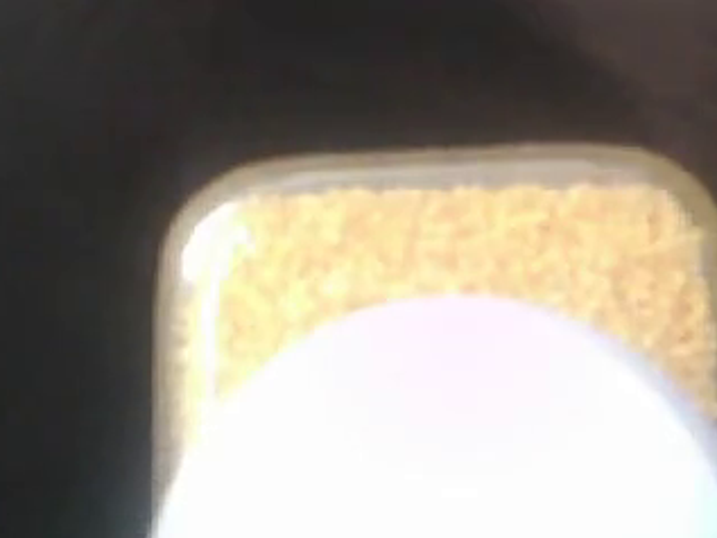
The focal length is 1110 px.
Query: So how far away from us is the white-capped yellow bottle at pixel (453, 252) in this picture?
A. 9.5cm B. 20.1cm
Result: A
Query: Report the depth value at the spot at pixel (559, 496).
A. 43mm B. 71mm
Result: B
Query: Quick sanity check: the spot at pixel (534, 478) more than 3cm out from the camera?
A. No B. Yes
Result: B
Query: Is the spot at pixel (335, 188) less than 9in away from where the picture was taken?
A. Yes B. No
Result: A
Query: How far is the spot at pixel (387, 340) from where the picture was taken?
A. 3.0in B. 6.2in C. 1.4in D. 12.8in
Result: A
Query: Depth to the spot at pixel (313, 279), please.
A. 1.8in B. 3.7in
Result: B
